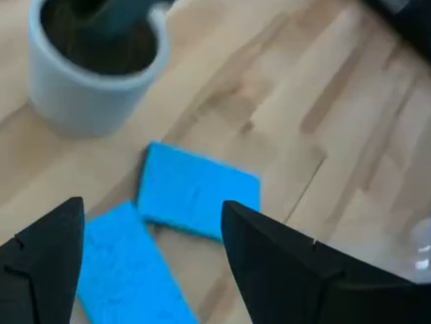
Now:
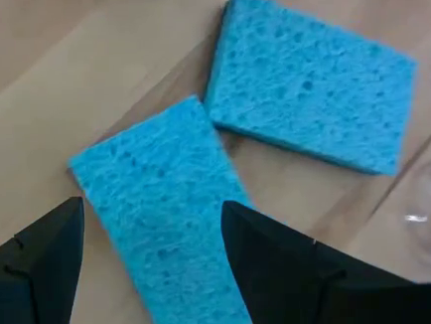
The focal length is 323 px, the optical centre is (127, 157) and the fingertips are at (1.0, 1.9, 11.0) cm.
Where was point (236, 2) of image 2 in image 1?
[152, 147]
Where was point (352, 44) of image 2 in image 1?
[223, 168]
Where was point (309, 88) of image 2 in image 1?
[199, 193]
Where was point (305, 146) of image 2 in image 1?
[200, 229]
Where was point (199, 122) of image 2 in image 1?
[133, 217]
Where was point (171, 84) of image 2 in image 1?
[113, 196]
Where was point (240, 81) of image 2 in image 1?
[157, 191]
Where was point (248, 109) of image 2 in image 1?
[163, 207]
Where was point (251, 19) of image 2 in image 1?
[160, 157]
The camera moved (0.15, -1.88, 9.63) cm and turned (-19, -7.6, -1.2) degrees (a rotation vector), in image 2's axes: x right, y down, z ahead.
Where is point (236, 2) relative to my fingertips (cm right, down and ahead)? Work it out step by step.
Same point in image 1: (152, 147)
Lens distortion: small, but the shift is too small to rely on once the turn is undone
Depth ≈ 16.1 cm
Right of the camera = (x - centre x) * depth / focal length = (236 - 127) * 16.1 / 323 = 5.4 cm
Down from the camera = (y - centre y) * depth / focal length = (2 - 157) * 16.1 / 323 = -7.7 cm
From the fingertips = (right, down, depth) - fingertips = (5.4, -7.7, 16.1) - (1.0, 1.9, 11.0) = (4.4, -9.6, 5.1) cm
If I closed now, would that point be between the fingertips? no
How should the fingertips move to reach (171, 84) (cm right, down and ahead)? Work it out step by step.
Same point in image 1: (113, 196)
Lens distortion: small
With the camera's turn undone = (113, 196) rotated by (19, 7.6, 1.2) degrees = (157, 88)
Disparity in x = 157 - 171 = -14 px
Pixels from centre = 157 - 127 = 30 px
Depth = (focal length * move right - pixels from centre * move ahead) / disparity = (323 * 0.15 - 30 * 9.63) / (-14) = (48.45 - 288.9) / (-14) = -240.45 / (-14) = 17.2 cm
Right of the camera = (x - centre x) * depth / focal length = (171 - 127) * 17.2 / 323 = 2.3 cm
Down from the camera = (y - centre y) * depth / focal length = (84 - 157) * 17.2 / 323 = -3.9 cm
From the fingertips = (right, down, depth) - fingertips = (2.3, -3.9, 17.2) - (1.0, 1.9, 11.0) = (1.3, -5.8, 6.2) cm
If I closed now, would that point be between the fingertips? no
